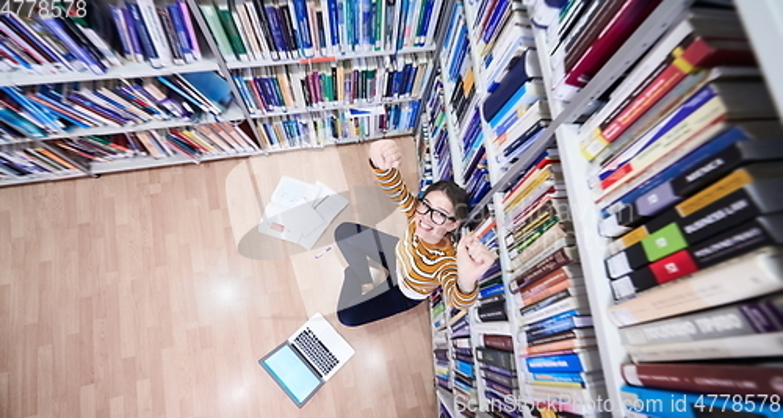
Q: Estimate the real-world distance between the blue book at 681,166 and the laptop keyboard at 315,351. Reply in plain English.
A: The laptop keyboard at 315,351 lies at a distance from the blue book at 681,166 of about 1.43 meters.
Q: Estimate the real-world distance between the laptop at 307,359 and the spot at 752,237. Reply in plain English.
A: The spot at 752,237 lies at a distance from the laptop at 307,359 of about 1.49 meters.
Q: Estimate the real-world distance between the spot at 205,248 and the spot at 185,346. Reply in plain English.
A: The spot at 185,346 lies at a distance from the spot at 205,248 of about 0.40 meters.
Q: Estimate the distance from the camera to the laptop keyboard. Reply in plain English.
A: The laptop keyboard has a depth from the camera of 1.70 meters.
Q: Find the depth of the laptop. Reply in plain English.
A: The depth of the laptop is 1.69 meters.
